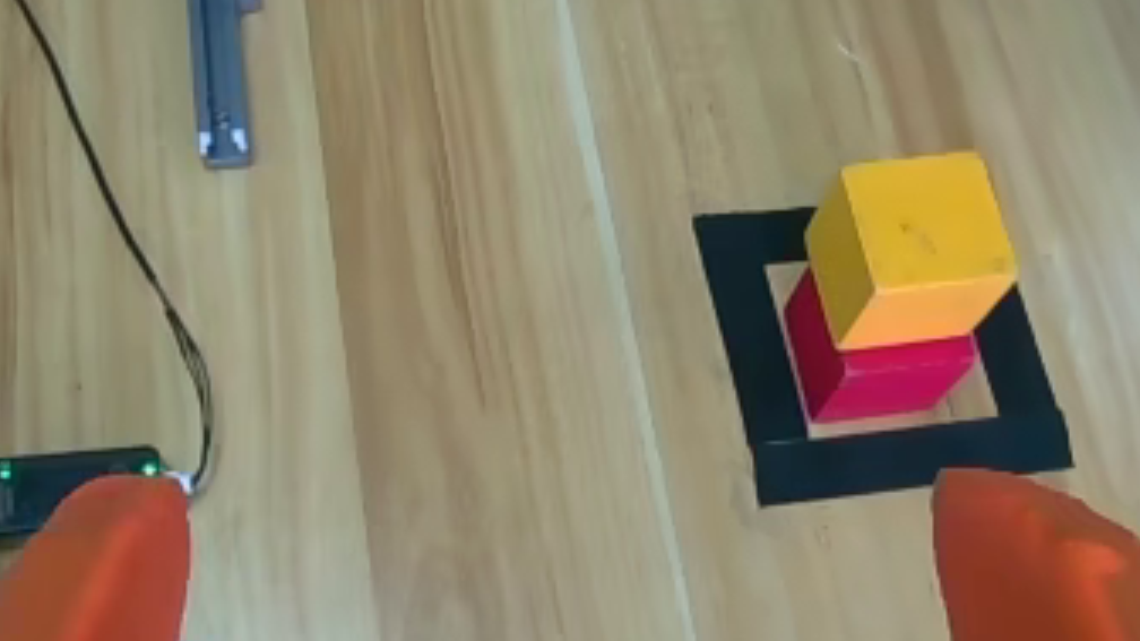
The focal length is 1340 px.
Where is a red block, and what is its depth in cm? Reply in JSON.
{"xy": [846, 384], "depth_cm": 39.0}
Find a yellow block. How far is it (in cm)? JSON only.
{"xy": [907, 245], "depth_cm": 35.0}
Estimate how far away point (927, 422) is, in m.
0.419
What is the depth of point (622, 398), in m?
0.417
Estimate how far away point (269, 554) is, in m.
0.394
